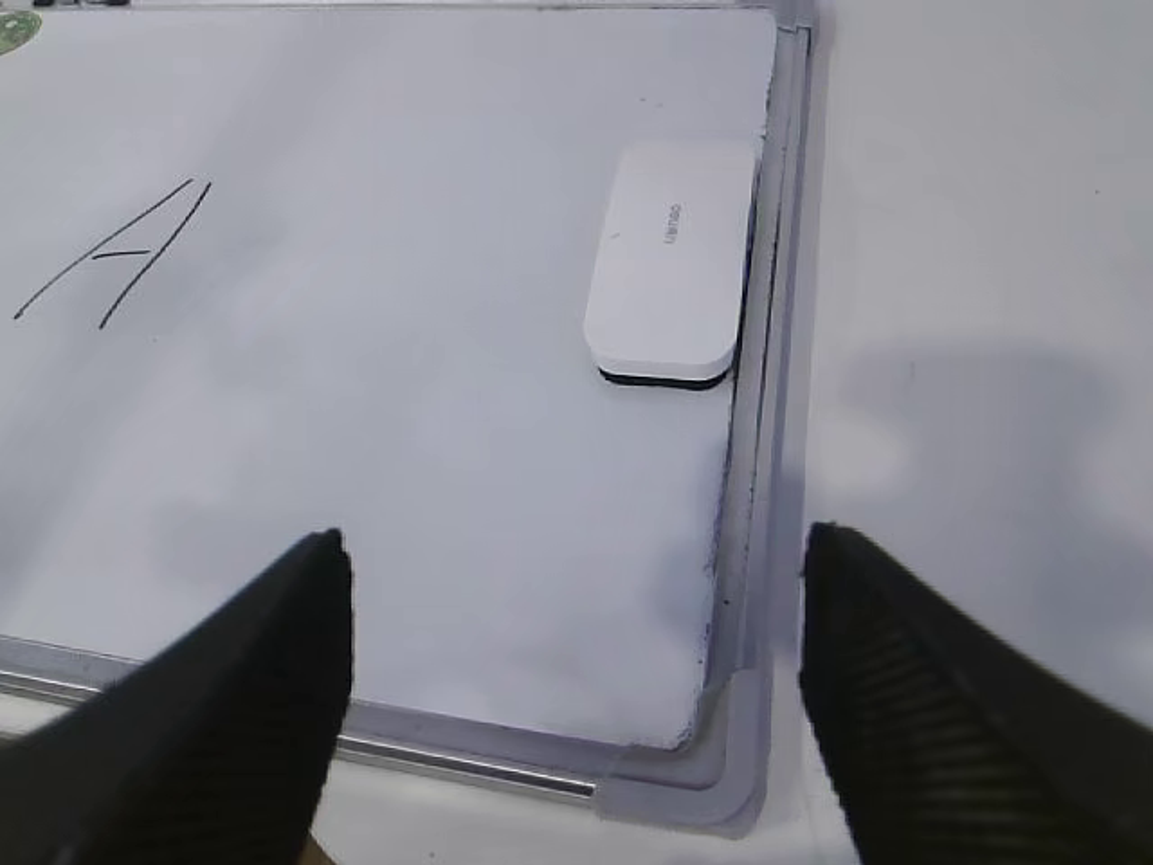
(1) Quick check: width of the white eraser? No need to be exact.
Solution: ~0.06 m
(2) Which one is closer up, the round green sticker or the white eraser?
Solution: the white eraser
